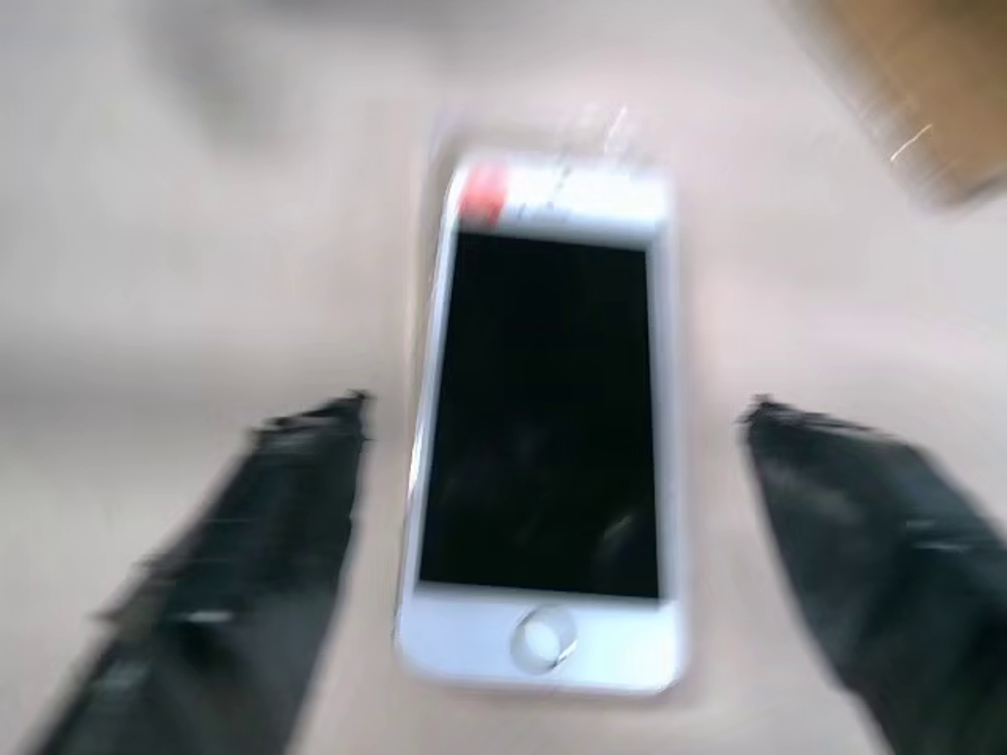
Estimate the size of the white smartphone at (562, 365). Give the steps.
Actual size ≈ 13.3 cm
Endpoints: (537, 687), (578, 163)
Size in pixels = √((578 - 537)² + (687 - 163)²) = 526 px
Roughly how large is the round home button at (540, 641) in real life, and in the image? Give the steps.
Actual size ≈ 1.5 cm
Endpoints: (518, 664), (567, 615)
Size in pixels = √((567 - 518)² + (664 - 615)²) = 69 px
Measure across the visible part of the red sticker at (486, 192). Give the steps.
Actual size ≈ 1.1 cm
Endpoints: (465, 188), (505, 197)
Size in pixels = √((505 - 465)² + (197 - 188)²) = 41 px
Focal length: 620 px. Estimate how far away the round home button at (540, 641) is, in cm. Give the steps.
Distance = focal length · actual size / size in pixels = 620 · 1.5 / 69 = 13.5 cm
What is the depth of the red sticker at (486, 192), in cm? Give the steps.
Distance = focal length · actual size / size in pixels = 620 · 1.1 / 41 = 16.6 cm
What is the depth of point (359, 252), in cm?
16.2
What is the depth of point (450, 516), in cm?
13.8
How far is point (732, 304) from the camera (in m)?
0.165
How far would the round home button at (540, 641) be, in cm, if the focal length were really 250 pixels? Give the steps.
Distance = focal length · actual size / size in pixels = 250 · 1.5 / 69 = 5.4 cm
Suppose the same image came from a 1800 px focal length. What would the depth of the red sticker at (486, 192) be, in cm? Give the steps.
Distance = focal length · actual size / size in pixels = 1800 · 1.1 / 41 = 48.3 cm
